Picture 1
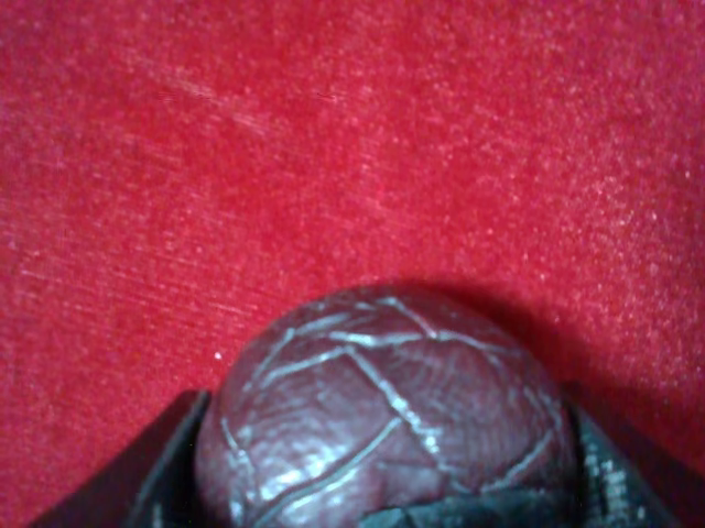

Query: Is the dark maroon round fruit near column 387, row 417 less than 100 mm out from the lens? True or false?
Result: True
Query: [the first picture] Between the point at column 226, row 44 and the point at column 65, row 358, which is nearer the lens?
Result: The point at column 226, row 44
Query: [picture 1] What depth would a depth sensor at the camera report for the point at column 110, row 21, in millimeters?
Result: 115 mm
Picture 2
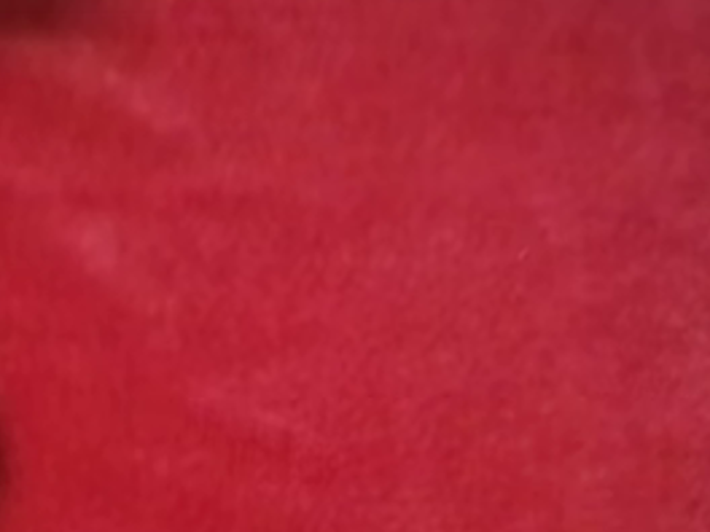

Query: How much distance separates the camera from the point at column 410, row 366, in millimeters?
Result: 424 mm
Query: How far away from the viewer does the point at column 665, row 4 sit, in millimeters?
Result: 484 mm
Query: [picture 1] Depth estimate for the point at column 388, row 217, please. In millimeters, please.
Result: 122 mm
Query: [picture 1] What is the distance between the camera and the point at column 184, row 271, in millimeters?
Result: 130 mm
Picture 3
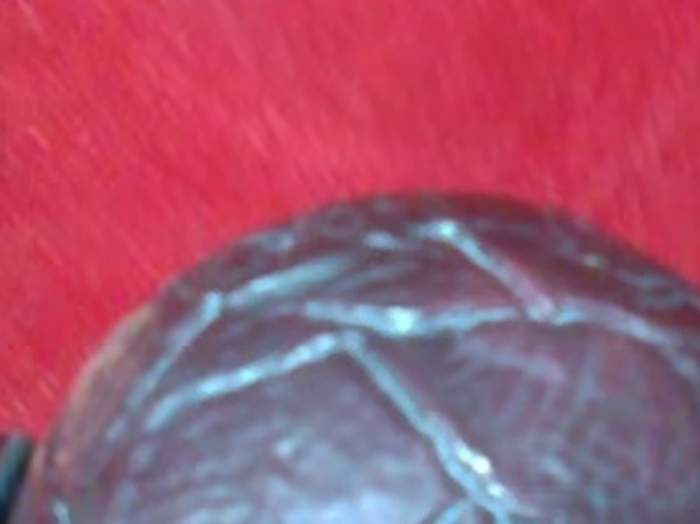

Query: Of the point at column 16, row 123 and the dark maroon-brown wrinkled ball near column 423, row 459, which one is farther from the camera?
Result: The point at column 16, row 123
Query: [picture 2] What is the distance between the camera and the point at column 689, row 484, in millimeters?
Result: 418 mm
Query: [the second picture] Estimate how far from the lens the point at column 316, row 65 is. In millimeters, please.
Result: 463 mm
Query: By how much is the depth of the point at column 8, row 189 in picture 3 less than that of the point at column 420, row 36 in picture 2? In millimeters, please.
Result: 201 mm
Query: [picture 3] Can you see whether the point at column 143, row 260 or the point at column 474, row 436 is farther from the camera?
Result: The point at column 143, row 260
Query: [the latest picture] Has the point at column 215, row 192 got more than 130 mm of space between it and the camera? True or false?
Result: True
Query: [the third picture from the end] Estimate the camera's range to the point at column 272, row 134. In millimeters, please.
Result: 119 mm
